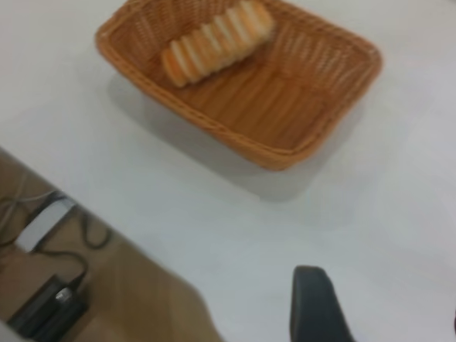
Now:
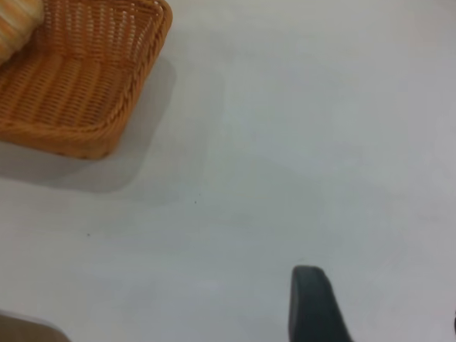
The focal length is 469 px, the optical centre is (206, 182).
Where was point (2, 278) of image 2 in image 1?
[175, 241]
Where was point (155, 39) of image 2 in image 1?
[360, 86]
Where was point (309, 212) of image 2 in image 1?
[452, 284]
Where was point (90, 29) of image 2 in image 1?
[304, 56]
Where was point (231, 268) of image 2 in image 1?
[360, 306]
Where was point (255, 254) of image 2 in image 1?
[386, 303]
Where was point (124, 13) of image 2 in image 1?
[338, 52]
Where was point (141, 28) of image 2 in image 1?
[347, 68]
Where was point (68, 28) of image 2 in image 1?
[285, 50]
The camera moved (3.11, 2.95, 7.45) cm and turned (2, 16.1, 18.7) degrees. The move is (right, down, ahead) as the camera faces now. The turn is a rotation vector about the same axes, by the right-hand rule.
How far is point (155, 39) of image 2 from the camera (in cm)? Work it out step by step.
Same point in image 1: (360, 86)
Lens distortion: small
With the camera's turn undone = (360, 86) rotated by (-2, -16.1, -18.7) degrees = (191, 85)
Parallax in y = 85 − 39 = 46 px
Pixels from centre = 85 − 182 = -97 px
Depth = (focal length × move down − pixels from centre × move ahead) / parallax = (469 × 2.95 − (-97) × 7.45) / 46 = (1383.55 − (-722.65)) / 46 = 2106.2 / 46 = 45.8 cm
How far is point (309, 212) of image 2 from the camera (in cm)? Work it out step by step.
Same point in image 1: (452, 284)
Lens distortion: small
With the camera's turn undone = (452, 284) rotated by (-2, -16.1, -18.7) degrees = (324, 233)
Parallax in y = 233 − 212 = 21 px
Pixels from centre = 233 − 182 = 51 px
Depth = (focal length × move down − pixels from centre × move ahead) / parallax = (469 × 2.95 − 51 × 7.45) / 21 = (1383.55 − 379.95) / 21 = 1003.6 / 21 = 47.8 cm
